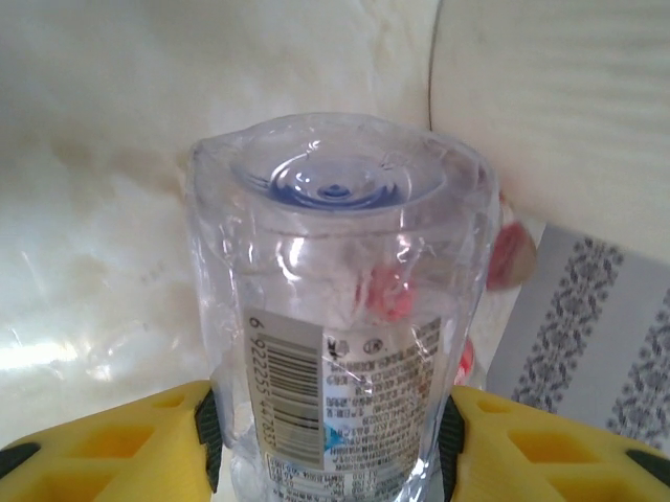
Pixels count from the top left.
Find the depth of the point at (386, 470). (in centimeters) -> The depth is 8 centimeters.
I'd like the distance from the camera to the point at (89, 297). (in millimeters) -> That's 134 millimeters.
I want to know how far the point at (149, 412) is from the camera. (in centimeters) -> The camera is 7 centimeters from the point at (149, 412).
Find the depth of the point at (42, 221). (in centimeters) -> Depth: 12 centimeters.
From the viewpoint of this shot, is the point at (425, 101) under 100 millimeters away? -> No.
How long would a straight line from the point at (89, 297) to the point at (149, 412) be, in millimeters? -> It's about 77 millimeters.
